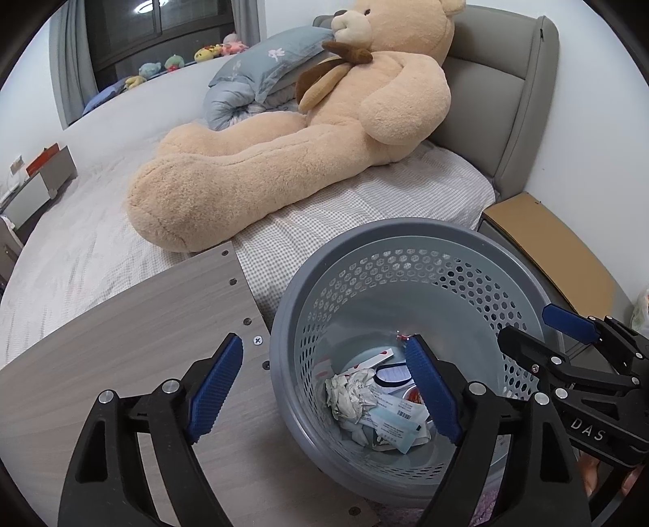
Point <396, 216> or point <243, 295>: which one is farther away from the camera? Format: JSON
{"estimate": "point <396, 216>"}
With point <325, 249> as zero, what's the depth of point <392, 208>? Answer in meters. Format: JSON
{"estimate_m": 0.268}
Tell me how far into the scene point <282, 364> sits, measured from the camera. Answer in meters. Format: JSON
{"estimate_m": 0.158}
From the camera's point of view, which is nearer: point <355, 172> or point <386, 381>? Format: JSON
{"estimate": "point <386, 381>"}
